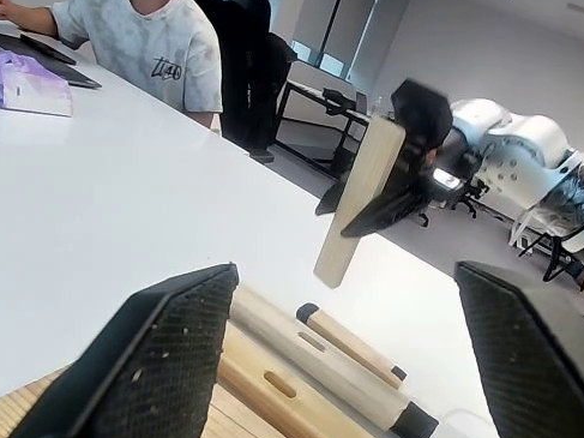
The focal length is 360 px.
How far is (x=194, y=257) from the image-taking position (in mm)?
427

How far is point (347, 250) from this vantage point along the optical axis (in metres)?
0.279

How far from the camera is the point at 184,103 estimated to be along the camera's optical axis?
109.4 cm

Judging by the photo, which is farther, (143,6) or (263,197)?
(143,6)

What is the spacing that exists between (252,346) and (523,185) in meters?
0.272

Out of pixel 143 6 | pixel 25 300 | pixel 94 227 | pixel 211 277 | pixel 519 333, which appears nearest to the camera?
pixel 519 333

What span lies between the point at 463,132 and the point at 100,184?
0.439 m

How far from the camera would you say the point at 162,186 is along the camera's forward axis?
1.838ft

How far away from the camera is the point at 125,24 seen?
107.1 cm

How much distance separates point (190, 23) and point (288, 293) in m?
0.899

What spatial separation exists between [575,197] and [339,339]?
0.252m

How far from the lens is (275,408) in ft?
0.850

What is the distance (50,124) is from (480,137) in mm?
618

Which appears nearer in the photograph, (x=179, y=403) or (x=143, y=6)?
(x=179, y=403)

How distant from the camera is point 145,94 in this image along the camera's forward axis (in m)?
1.022

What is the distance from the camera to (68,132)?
614mm

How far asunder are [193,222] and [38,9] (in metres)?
1.001

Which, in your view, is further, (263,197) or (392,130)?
(263,197)

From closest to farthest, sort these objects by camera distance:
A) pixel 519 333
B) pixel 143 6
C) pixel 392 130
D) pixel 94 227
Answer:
pixel 519 333 → pixel 392 130 → pixel 94 227 → pixel 143 6

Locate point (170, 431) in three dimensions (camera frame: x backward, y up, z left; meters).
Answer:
(-0.068, -0.039, 0.022)

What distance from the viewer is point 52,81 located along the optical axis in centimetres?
64.0

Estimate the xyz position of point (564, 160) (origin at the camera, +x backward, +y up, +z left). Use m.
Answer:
(-0.288, 0.050, -0.229)

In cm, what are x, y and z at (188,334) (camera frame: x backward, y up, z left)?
(-7.5, -2.3, 2.1)
